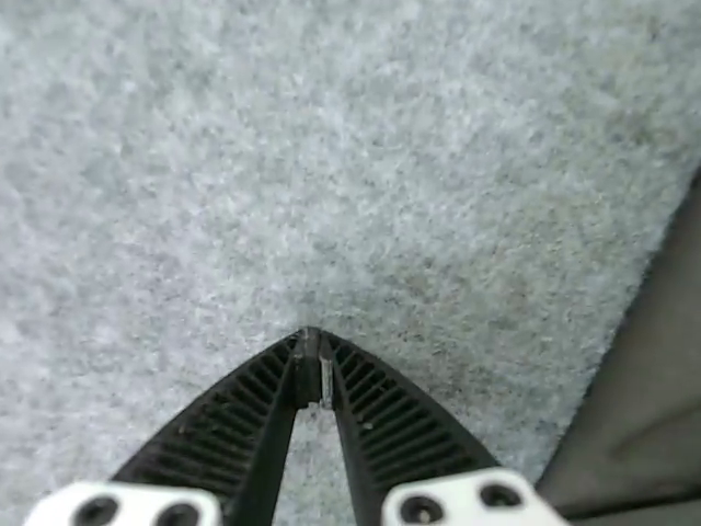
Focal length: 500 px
**Work out how far the surface at (378, 72) is from the camera's viewpoint. Tell me briefly.**
Maybe 10.4 cm.

**How far off is the surface at (585, 398) from whoever took this picture? Tell me briefly.**
Roughly 12.5 cm.

**Please compute the straight-line distance between the surface at (495, 115) and the surface at (92, 343). Tell me briefly.**
About 10.6 cm.

**I'd like the distance from the camera to the surface at (243, 184). Tell me briefly.**
The depth is 10.9 cm.

